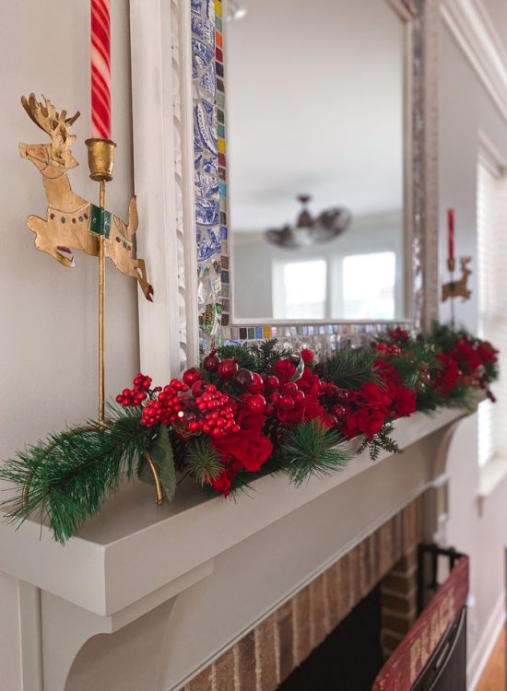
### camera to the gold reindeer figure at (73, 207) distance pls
28.0in.

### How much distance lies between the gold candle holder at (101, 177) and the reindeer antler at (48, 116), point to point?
3.1in.

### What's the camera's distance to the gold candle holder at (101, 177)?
28.3in.

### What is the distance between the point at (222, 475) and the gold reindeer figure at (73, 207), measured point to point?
12.8in.

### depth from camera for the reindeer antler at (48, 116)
27.0in.

